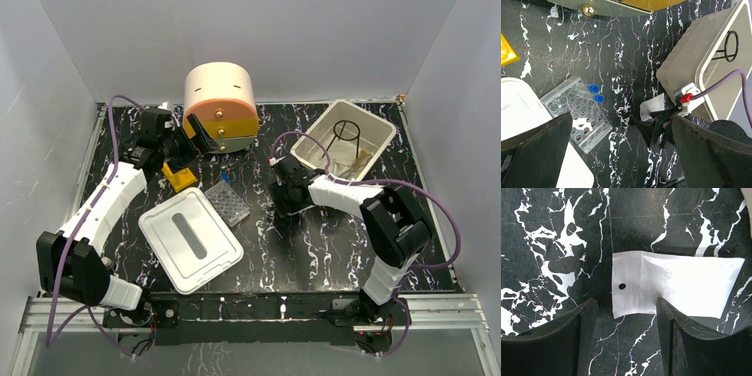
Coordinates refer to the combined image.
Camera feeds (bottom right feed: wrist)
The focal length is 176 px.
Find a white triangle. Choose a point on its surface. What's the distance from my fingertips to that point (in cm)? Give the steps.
Where the fingertips would meet: at (625, 301), depth ≈ 14.9 cm
White triangle: at (673, 285), depth ≈ 14.6 cm
Ahead = object depth - fingertip depth = 14.6 - 14.9 = -0.3 cm
Right of the fingertips ≈ 4.0 cm
Down from the fingertips ≈ -1.4 cm
Straight-line distance = √(ahead² + right² + down²) = √((-0.3)² + 4.0² + (-1.4)²) = 4.2 cm
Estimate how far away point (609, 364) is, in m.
0.19
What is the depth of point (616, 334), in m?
0.17
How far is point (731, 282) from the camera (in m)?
0.15
